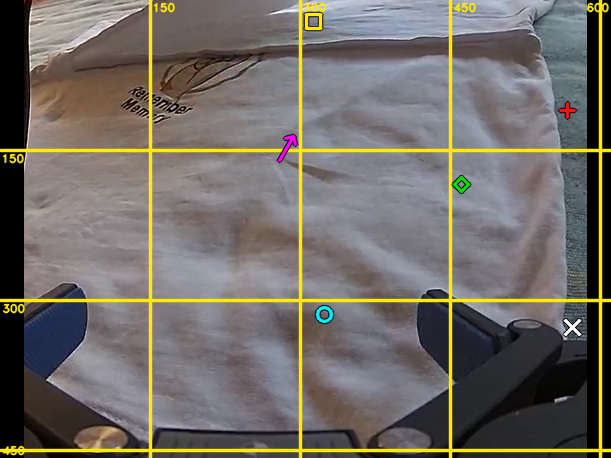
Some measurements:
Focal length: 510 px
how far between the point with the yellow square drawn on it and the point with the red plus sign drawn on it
about 22.4 cm
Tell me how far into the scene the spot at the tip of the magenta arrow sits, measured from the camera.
about 26.4 cm
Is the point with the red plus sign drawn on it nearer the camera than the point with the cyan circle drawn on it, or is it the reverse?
the point with the cyan circle drawn on it
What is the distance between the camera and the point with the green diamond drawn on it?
about 21.4 cm
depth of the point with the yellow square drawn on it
about 38.9 cm
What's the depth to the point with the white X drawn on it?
about 15.8 cm
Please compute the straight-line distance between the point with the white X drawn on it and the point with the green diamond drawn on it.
about 8.1 cm
